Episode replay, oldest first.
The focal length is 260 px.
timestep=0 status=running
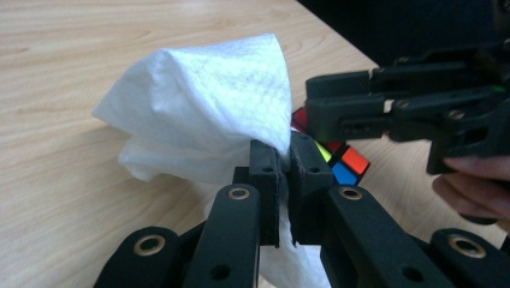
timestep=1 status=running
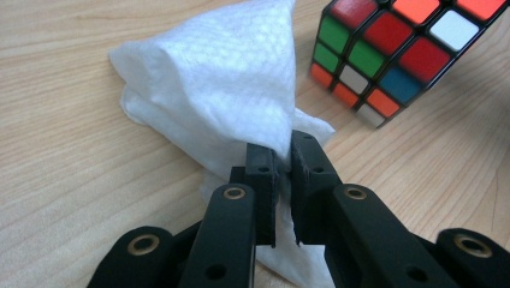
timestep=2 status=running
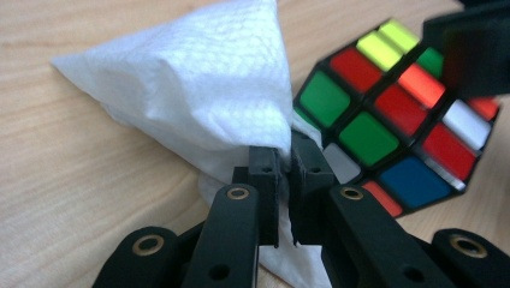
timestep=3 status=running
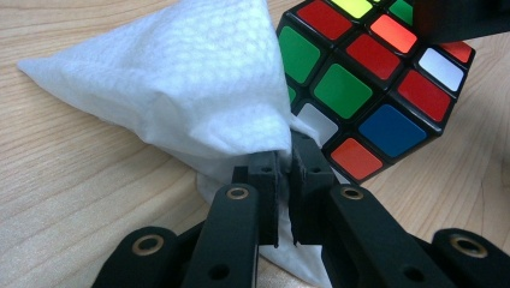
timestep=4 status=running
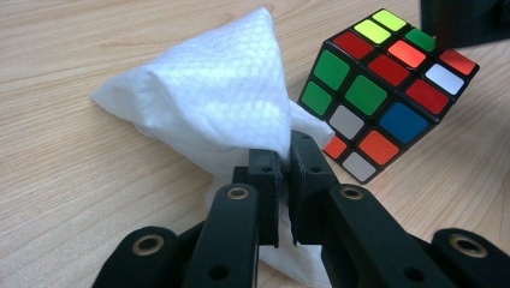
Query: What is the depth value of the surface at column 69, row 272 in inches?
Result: 3.8 in.
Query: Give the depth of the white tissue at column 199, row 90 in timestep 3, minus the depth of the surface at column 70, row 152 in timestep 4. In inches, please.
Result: -2.0 in.
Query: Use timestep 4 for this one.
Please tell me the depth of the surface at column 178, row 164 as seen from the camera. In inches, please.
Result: 5.1 in.
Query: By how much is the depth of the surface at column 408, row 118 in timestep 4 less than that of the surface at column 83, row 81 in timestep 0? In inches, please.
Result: 3.4 in.
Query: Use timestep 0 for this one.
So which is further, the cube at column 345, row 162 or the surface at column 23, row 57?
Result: The surface at column 23, row 57.
